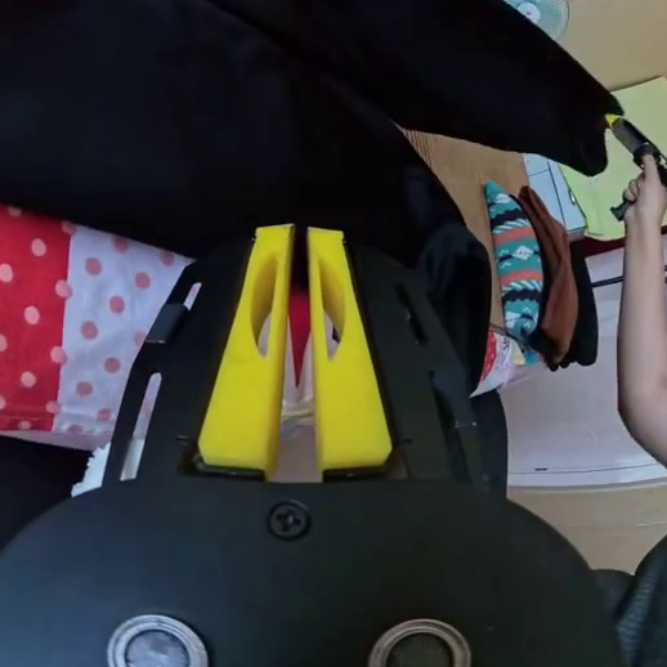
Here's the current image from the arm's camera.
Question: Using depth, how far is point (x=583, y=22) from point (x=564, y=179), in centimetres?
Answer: About 102.5 centimetres apart.

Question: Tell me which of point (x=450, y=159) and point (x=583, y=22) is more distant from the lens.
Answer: My answer is point (x=583, y=22).

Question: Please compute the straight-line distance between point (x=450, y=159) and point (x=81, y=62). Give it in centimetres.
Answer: Around 69.4 centimetres.

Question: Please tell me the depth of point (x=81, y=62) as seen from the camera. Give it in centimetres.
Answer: The depth is 13.3 centimetres.

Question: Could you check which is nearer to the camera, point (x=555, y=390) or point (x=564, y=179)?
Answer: Point (x=564, y=179).

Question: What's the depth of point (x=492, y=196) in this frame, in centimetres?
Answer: Depth: 82.8 centimetres.

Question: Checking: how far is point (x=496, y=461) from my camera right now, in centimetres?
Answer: Its depth is about 68.2 centimetres.

